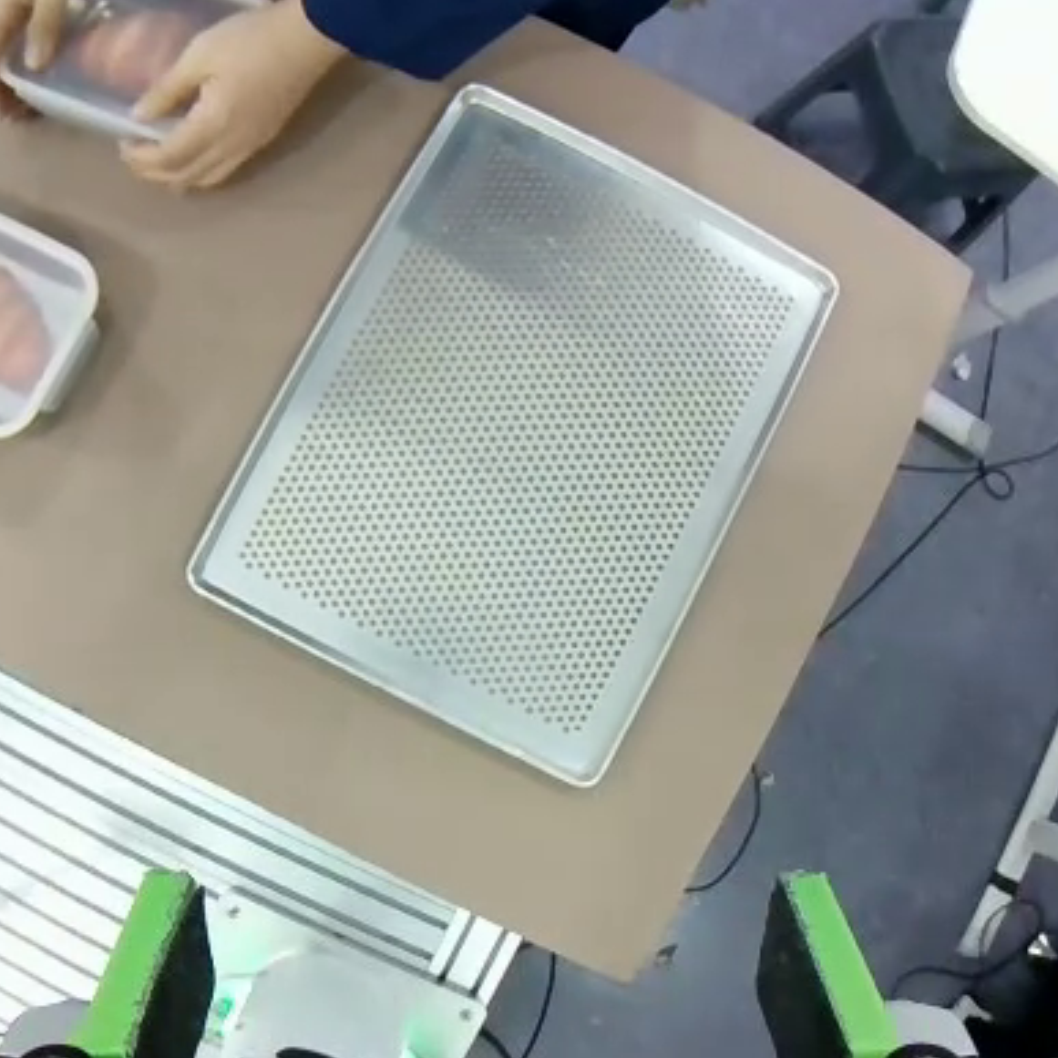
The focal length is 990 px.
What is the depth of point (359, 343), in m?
0.642
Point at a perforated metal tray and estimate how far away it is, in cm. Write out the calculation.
Position in the image: (523, 422)
Edge pixels: (318, 325), (722, 537)
Span in pixels = √((722 − 318)² + (537 − 325)²) = 456 px
Real span ≈ 30.9 cm
Depth = focal length × real span ÷ span in pixels = 990 × 30.9 ÷ 456 = 67.1 cm
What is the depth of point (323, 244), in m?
0.640
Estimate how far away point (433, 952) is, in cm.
79.1
